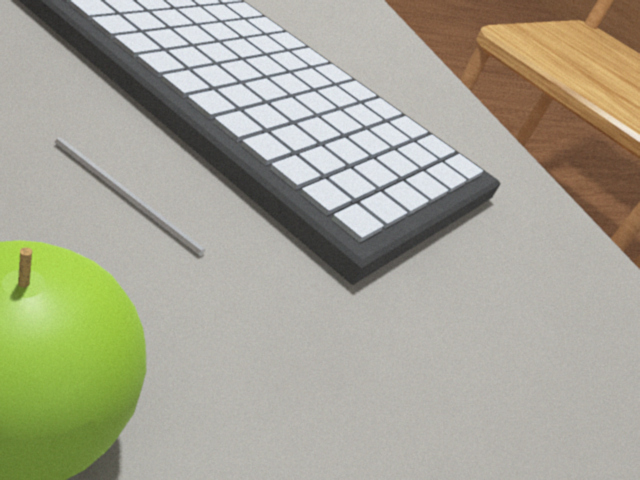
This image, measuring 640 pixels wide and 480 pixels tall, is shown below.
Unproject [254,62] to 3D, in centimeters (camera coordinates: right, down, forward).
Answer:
(-3.6, -9.6, 36.6)

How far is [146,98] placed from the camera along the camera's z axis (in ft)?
1.061

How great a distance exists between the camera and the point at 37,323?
0.486 ft

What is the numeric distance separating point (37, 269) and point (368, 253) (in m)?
0.147

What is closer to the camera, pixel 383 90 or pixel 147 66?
pixel 147 66

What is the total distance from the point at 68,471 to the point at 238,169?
166 millimetres

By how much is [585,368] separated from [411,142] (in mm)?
145

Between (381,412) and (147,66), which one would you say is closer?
(381,412)

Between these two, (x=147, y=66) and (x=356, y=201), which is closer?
(x=356, y=201)

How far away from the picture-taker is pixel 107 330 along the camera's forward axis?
0.158 metres

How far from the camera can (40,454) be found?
148 mm

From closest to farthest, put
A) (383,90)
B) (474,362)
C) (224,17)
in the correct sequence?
1. (474,362)
2. (224,17)
3. (383,90)

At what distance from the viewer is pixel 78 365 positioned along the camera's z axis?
0.492 feet

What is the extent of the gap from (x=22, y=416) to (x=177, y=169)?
17.3 centimetres

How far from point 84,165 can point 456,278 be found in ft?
0.556

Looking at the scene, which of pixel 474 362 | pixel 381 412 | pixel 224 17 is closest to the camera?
pixel 381 412

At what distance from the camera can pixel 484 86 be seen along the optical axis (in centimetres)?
223.9

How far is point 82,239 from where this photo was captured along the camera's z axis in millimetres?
251

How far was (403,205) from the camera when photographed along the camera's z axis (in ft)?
1.009

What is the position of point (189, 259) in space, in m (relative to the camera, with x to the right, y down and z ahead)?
(-0.050, 0.008, 0.261)

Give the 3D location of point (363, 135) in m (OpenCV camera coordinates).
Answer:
(0.022, -0.053, 0.345)

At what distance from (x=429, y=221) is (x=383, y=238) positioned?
3.3 centimetres

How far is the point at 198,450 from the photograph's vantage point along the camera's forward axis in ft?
0.661
